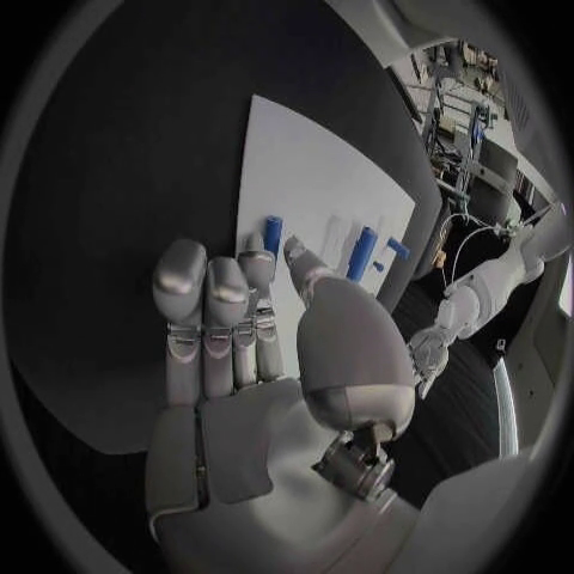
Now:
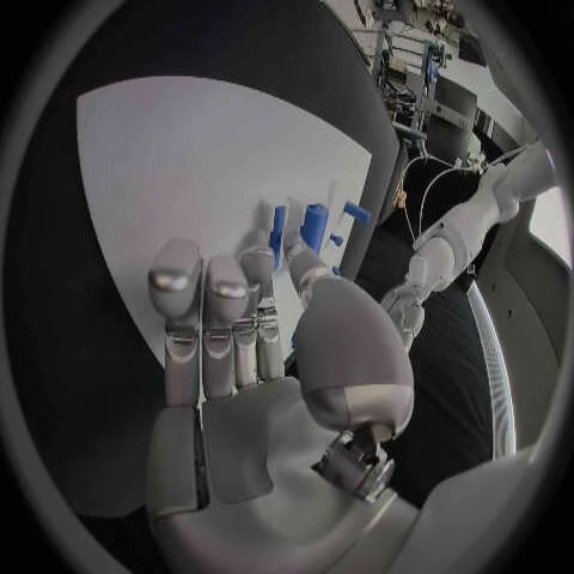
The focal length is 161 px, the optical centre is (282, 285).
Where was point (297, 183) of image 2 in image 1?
[358, 208]
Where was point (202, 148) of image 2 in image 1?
[312, 163]
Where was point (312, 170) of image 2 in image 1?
[369, 202]
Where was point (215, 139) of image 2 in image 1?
[320, 160]
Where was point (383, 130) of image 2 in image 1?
[427, 184]
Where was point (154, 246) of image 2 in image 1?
[270, 208]
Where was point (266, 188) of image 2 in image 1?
[339, 204]
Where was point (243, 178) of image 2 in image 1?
[328, 191]
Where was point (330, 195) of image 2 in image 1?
[379, 226]
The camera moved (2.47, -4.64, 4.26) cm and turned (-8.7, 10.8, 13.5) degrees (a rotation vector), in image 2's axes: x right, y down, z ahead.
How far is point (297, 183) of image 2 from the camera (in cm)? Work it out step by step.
Match in image 1: (358, 208)
Lens distortion: too large to triangulate
Depth: about 13.7 cm
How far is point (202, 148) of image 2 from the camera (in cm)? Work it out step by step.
Match in image 1: (312, 163)
Lens distortion: too large to triangulate
Depth: about 7.0 cm
